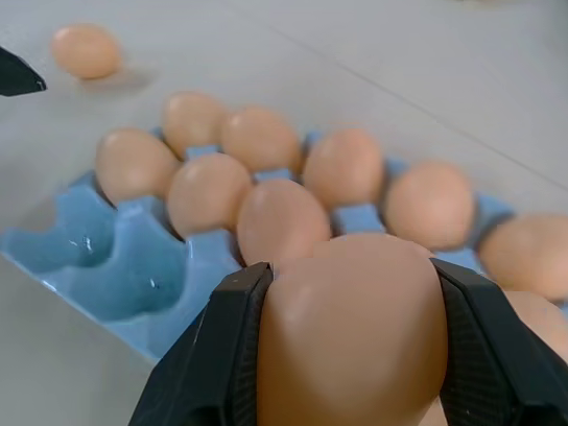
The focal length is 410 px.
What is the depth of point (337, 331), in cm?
7.4
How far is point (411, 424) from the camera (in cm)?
7.8
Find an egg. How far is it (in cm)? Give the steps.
Location: (85, 50)
Edges: (86, 24), (86, 78)
Size in the image = 78 - 24 = 54 px
Physical size: about 4.3 cm
Depth = focal length * physical size / size in the image = 410 * 4.3 / 54 = 32.6 cm
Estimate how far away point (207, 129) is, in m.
0.248
